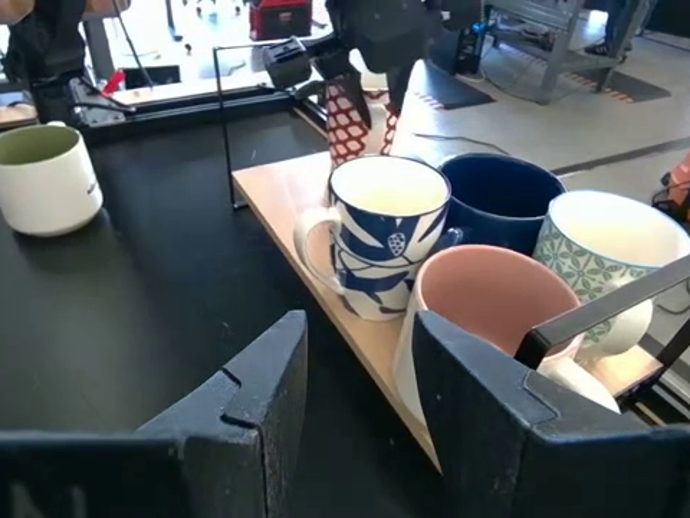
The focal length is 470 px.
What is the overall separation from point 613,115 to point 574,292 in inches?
128.94

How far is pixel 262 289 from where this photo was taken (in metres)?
0.448

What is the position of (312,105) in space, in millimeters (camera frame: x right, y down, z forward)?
(-54, -254, 774)

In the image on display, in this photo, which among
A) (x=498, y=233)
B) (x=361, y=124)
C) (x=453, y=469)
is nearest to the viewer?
(x=453, y=469)

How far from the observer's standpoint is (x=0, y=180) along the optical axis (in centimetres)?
44.1

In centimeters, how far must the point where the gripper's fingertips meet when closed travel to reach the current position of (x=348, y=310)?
25.7

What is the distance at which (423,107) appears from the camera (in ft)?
9.501

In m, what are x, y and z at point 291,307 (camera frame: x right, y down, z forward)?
(-0.050, 0.045, 0.433)

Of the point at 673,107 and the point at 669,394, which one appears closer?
the point at 669,394

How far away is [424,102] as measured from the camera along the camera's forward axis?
295.7cm

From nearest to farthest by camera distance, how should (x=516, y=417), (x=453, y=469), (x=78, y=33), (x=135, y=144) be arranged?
(x=516, y=417) → (x=453, y=469) → (x=78, y=33) → (x=135, y=144)

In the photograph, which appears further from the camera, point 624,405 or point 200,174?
point 200,174

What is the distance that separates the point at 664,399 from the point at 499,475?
1.210ft

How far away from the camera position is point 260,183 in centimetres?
51.8

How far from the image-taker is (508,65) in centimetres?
348.1

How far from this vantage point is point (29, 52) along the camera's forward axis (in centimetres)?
55.7

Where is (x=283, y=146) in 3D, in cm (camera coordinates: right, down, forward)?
(-9.1, -16.8, 69.1)

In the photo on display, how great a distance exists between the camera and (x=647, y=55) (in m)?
4.028

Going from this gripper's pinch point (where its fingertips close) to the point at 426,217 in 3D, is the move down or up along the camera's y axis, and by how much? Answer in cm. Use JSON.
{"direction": "up", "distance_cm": 4.4}

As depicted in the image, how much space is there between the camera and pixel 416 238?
0.301m

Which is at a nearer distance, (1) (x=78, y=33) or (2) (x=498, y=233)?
(2) (x=498, y=233)

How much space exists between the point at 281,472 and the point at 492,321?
0.252 meters

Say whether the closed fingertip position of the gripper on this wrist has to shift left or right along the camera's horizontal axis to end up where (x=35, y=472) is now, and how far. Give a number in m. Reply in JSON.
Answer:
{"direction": "left", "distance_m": 0.029}

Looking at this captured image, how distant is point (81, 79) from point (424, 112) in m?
2.425

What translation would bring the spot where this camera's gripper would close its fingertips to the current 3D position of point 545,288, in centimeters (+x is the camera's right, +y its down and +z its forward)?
(11.2, -0.1, 17.0)

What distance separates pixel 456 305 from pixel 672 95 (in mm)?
3910

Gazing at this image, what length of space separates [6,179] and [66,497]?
1.700ft
